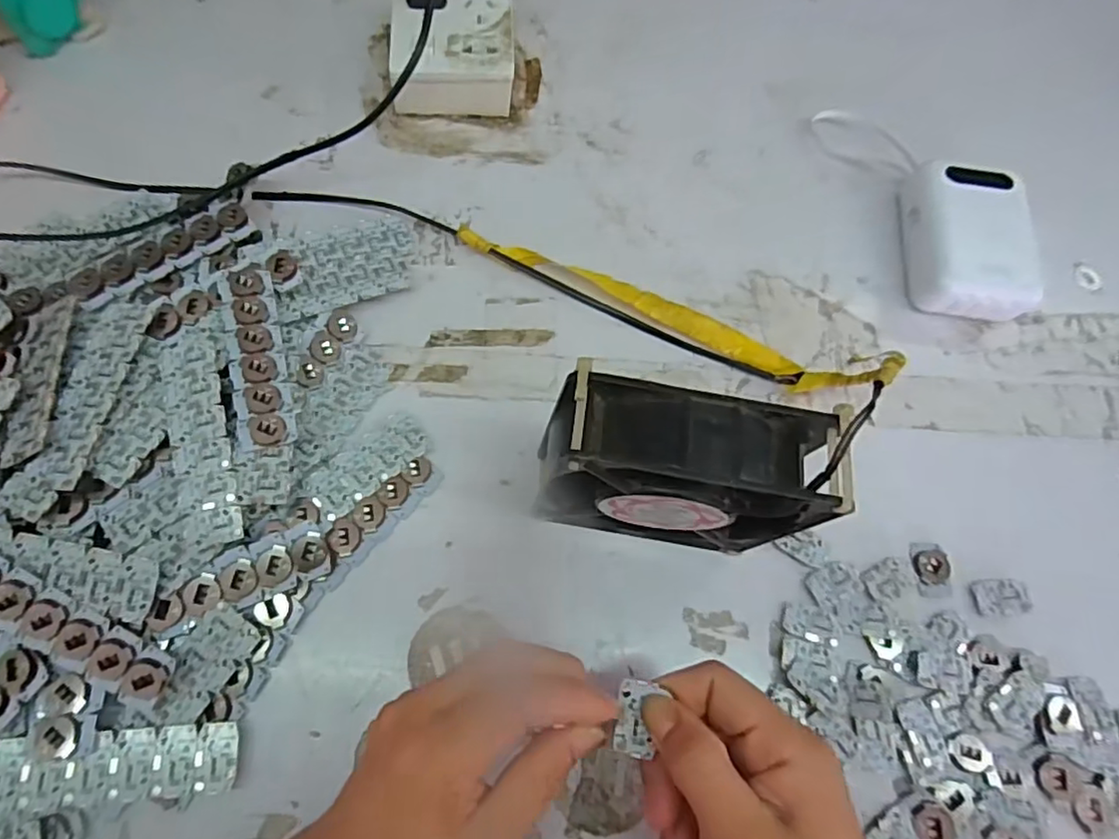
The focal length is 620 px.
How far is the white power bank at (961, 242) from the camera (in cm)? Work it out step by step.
Edge pixels: (970, 166), (971, 320)
True size ≈ 10.1 cm
Size in the image = √((971 − 970)² + (320 − 166)²) = 154 px
Distance from the camera = focal length × true size / size in the image = 620 × 10.1 / 154 = 40.7 cm
